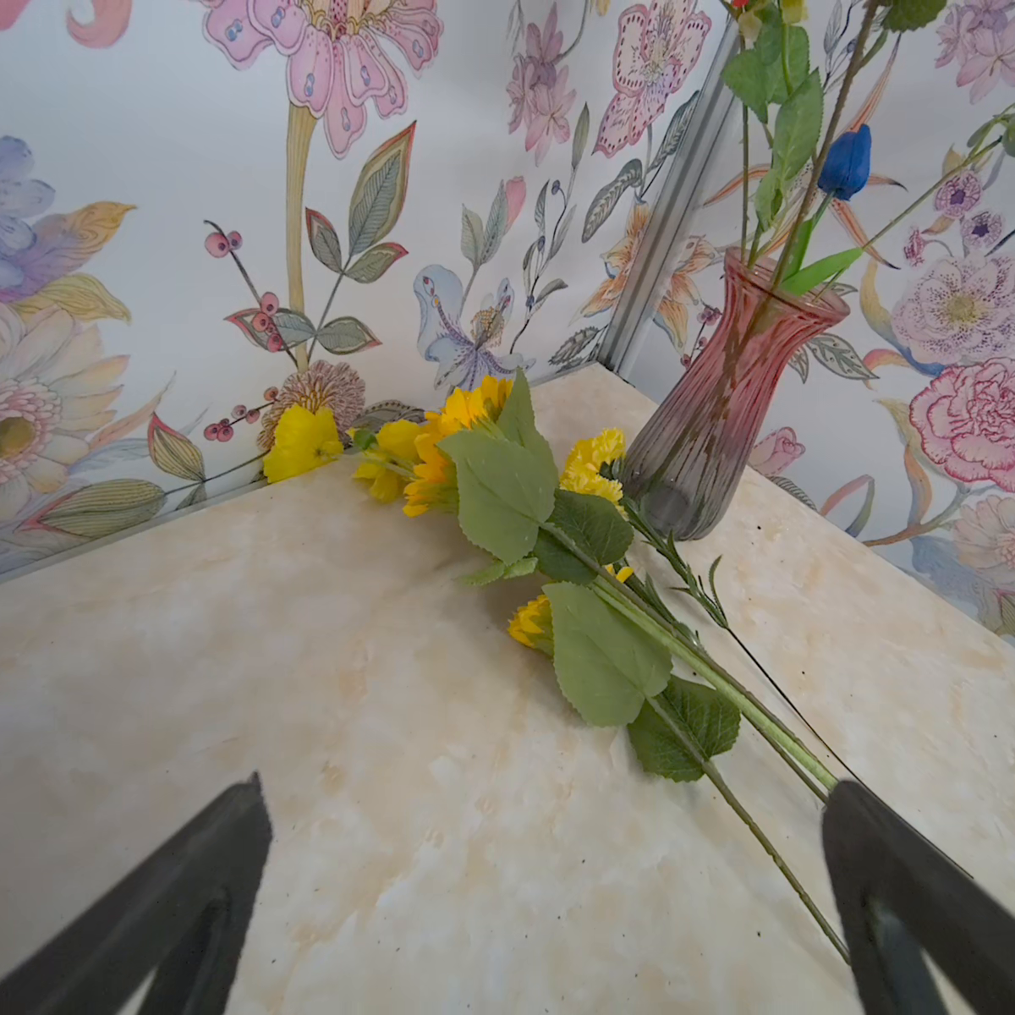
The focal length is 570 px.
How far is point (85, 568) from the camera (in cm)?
31.3
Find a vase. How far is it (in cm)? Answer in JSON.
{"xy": [693, 446], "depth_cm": 47.2}
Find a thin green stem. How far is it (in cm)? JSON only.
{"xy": [682, 734], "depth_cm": 33.2}
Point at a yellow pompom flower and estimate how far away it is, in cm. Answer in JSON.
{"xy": [304, 435], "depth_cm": 41.9}
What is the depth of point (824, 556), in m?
0.583
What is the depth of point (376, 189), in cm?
36.6
